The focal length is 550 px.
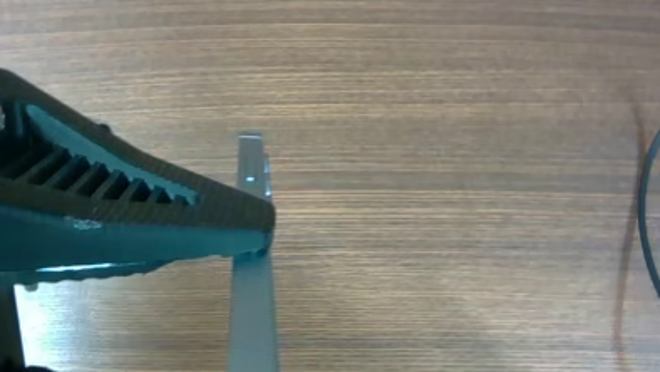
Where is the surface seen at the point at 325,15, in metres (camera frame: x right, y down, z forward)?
(-0.005, -0.128, 0.425)

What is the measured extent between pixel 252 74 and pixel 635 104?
267 millimetres

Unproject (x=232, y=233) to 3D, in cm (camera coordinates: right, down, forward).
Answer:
(-1.8, 0.9, 9.9)

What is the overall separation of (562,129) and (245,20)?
0.781ft

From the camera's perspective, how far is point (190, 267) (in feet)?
1.083

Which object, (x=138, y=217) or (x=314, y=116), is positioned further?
(x=314, y=116)

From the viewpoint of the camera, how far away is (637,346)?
335 millimetres

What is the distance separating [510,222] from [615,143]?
98 millimetres

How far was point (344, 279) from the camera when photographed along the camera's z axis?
0.336 metres

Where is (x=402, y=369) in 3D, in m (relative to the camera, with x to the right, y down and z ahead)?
(0.042, 0.106, 0.316)

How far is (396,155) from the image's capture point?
37.8cm

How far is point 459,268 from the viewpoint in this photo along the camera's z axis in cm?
34.6

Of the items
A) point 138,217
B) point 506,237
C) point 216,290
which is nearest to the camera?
point 138,217

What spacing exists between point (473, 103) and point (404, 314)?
16.1 centimetres

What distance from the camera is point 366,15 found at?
42.7 centimetres

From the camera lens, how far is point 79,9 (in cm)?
41.1

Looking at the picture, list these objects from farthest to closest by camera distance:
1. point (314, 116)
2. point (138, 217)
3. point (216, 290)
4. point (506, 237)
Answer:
point (314, 116) > point (506, 237) > point (216, 290) > point (138, 217)

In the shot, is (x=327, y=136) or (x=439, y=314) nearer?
(x=439, y=314)

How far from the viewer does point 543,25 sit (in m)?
0.436

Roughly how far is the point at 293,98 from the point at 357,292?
14.6 cm

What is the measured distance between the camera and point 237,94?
1.275 feet

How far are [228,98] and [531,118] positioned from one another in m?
0.210

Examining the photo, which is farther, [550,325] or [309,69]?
[309,69]
